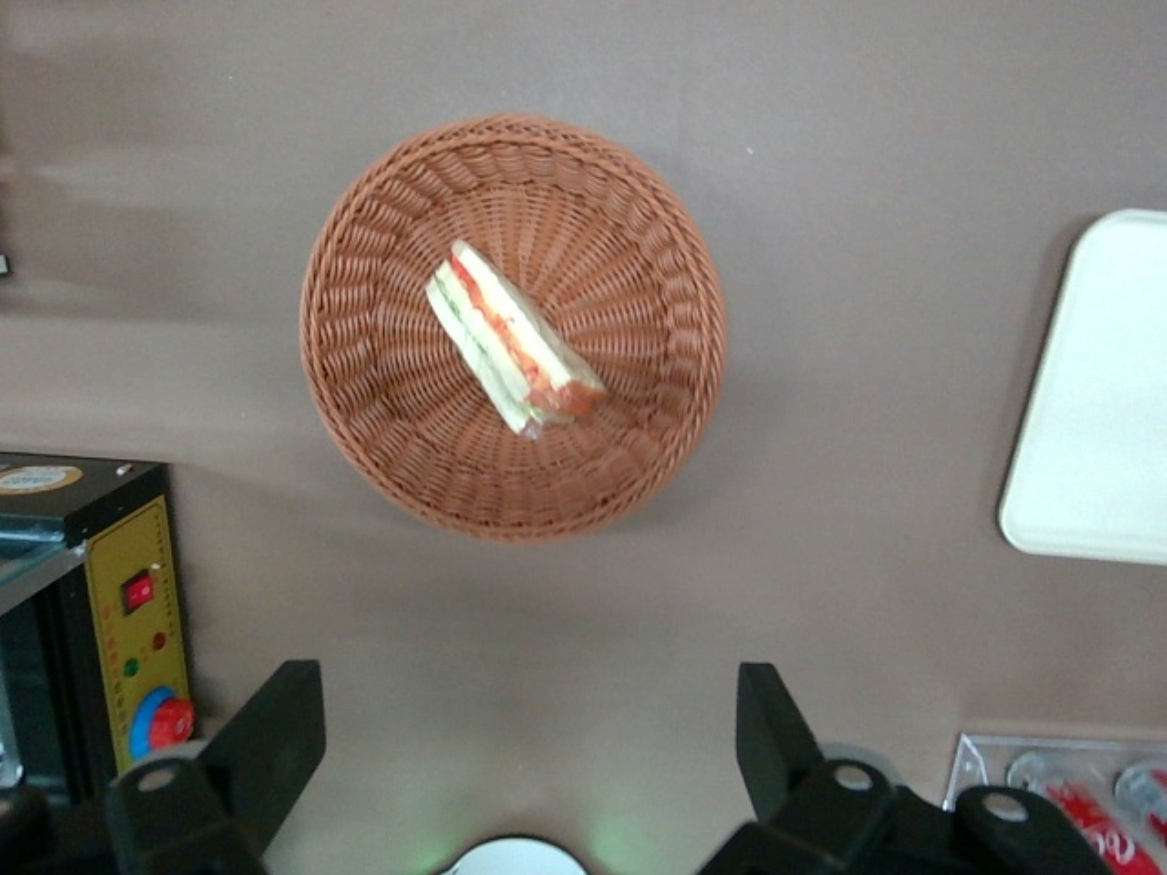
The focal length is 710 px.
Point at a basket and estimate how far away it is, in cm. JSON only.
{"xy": [365, 429], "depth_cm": 52.3}
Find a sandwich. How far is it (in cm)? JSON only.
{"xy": [511, 338], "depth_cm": 44.1}
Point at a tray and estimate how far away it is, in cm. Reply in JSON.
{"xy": [1104, 401], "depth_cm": 54.3}
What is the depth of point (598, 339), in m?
0.523
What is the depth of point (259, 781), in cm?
11.9
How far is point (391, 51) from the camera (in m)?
0.483
